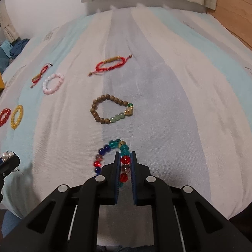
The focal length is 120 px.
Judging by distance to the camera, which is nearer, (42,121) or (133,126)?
(133,126)

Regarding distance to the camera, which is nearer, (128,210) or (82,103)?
(128,210)

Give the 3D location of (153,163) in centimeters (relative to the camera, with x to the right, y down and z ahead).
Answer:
(3.5, 4.8, 14.8)

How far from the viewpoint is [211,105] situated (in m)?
0.175

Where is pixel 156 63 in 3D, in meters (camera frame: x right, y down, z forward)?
(0.069, -0.141, 0.238)

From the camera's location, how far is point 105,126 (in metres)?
0.179

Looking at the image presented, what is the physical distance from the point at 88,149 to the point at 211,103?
0.225 m

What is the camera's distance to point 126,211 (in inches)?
4.80

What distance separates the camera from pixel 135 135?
0.549 ft

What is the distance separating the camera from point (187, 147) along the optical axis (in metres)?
0.150

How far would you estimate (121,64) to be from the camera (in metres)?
0.243

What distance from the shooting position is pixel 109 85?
216 mm

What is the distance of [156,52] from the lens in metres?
0.265

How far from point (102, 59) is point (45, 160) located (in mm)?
265

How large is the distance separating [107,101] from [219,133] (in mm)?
197

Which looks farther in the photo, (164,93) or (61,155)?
(164,93)

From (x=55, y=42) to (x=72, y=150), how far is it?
69.6 centimetres
